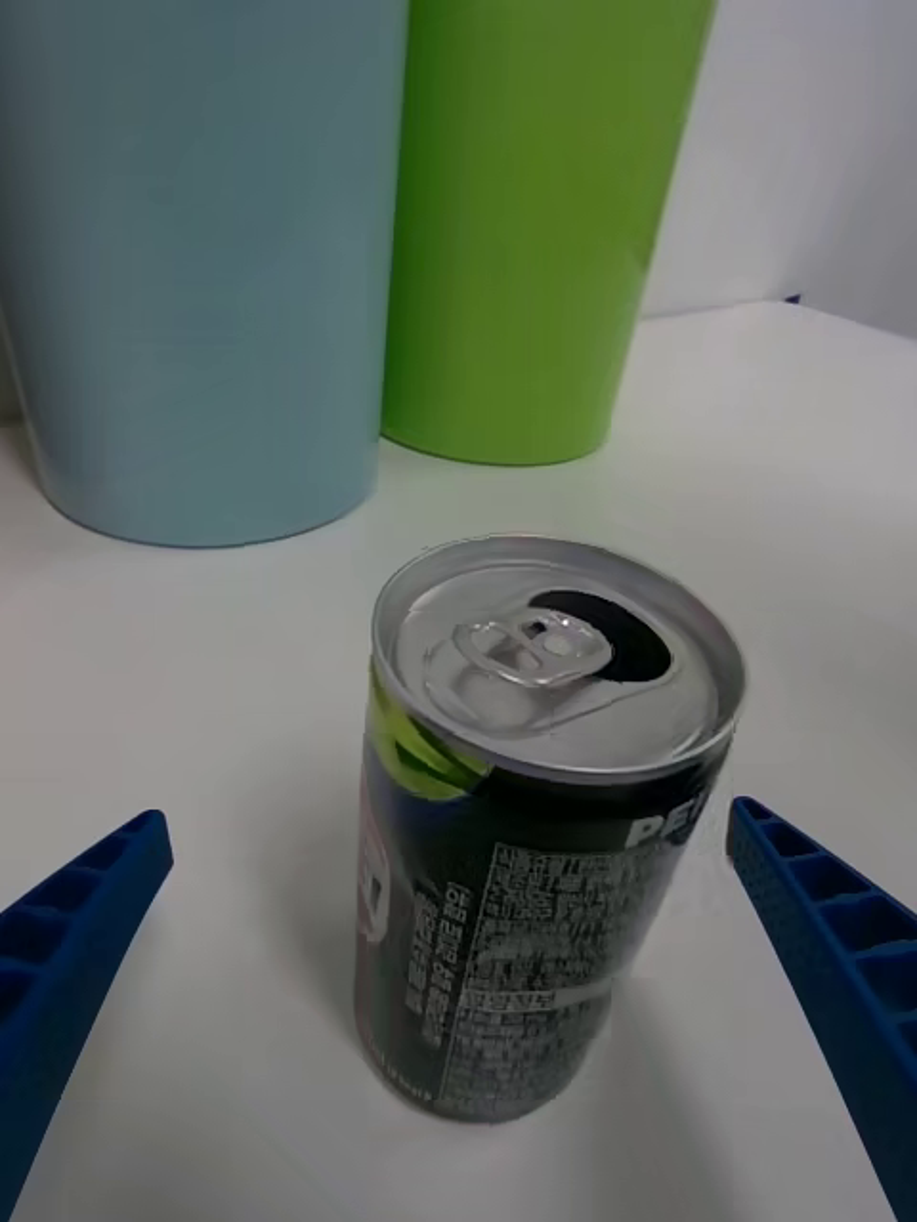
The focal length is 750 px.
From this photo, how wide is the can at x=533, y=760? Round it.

about 5 cm

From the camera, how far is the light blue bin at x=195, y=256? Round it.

about 24 cm

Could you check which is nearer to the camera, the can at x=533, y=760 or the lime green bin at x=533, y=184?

the can

